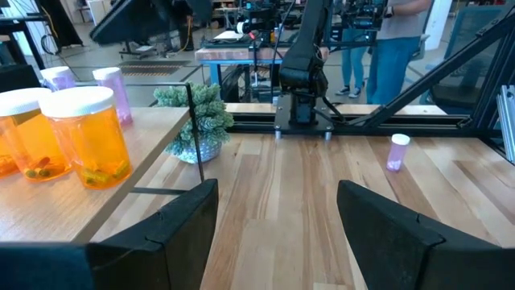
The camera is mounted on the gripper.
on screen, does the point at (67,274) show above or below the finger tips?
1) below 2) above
1
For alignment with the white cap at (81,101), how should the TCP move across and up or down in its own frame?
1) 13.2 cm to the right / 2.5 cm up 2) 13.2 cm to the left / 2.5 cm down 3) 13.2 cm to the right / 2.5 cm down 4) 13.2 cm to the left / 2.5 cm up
4
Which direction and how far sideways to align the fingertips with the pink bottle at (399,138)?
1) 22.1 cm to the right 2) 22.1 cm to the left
1
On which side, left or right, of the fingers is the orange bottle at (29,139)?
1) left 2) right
1
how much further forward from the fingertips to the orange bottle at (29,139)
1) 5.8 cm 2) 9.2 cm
2
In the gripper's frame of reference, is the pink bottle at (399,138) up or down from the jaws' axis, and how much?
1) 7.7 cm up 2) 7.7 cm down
2
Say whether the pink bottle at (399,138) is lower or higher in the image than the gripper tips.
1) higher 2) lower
1
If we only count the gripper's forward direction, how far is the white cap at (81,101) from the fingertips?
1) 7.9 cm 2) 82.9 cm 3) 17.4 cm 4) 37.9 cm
1
